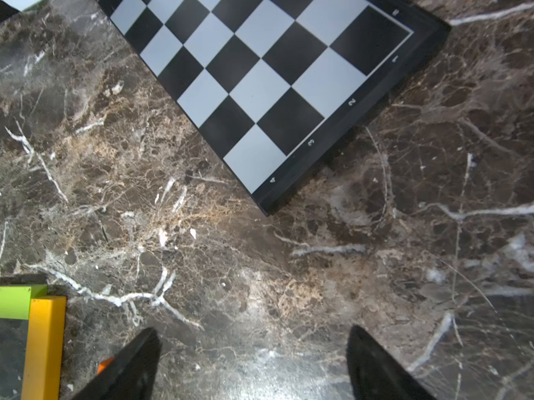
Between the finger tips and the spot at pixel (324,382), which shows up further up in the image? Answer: The finger tips
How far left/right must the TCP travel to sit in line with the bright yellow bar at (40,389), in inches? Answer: 7.5 in to the left
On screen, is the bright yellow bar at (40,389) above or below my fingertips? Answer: Below
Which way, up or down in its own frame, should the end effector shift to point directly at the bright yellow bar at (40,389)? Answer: Down
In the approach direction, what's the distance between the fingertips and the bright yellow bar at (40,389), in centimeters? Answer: Roughly 5.1 cm
